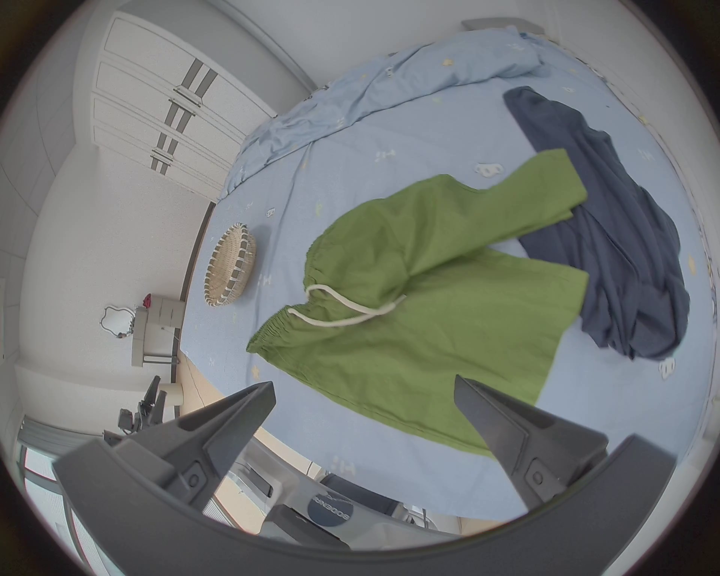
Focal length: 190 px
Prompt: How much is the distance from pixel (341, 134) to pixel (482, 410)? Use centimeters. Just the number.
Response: 69.4

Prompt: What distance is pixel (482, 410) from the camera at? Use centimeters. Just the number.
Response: 6.2

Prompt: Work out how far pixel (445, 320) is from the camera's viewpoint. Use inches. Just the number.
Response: 9.8

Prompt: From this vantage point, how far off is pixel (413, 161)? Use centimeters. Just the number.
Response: 34.6

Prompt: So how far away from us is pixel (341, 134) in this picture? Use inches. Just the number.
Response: 19.9

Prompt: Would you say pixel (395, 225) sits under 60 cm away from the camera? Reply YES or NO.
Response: YES

